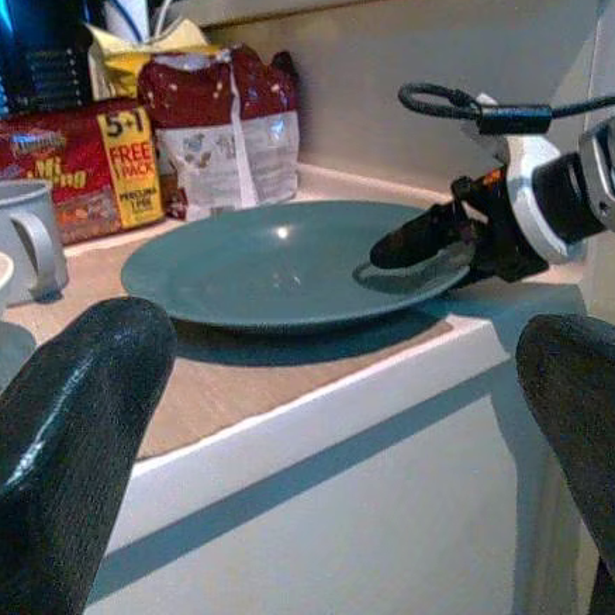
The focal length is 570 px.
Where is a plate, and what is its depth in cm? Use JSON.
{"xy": [262, 270], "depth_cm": 43.2}
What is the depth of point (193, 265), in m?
0.419
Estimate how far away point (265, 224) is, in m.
0.484
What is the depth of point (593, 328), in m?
0.090
